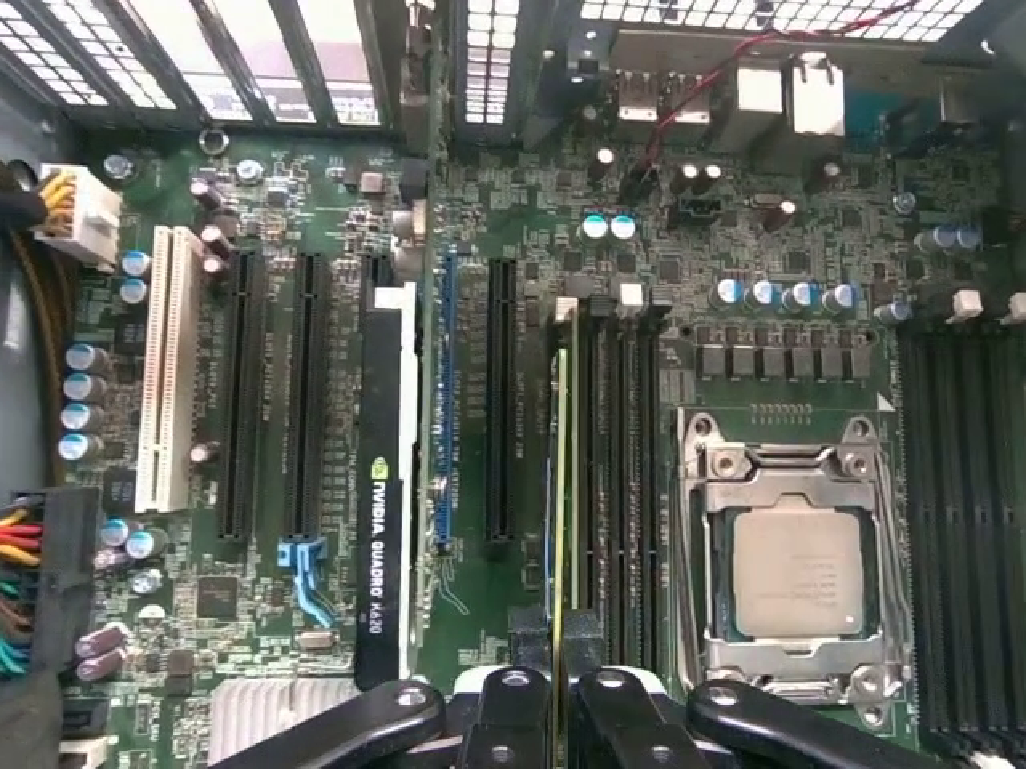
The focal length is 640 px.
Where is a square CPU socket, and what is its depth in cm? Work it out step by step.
Pixel: (799, 580)
Edge pixels: (794, 503), (801, 637)
Span in the image = √((801 - 794)² + (637 - 503)²) = 134 px
Actual span ≈ 4.3 cm
Depth = focal length · actual span / span in the image = 640 · 4.3 / 134 = 20.5 cm
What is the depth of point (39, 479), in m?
0.188
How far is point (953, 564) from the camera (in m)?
0.212
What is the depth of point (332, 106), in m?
0.198
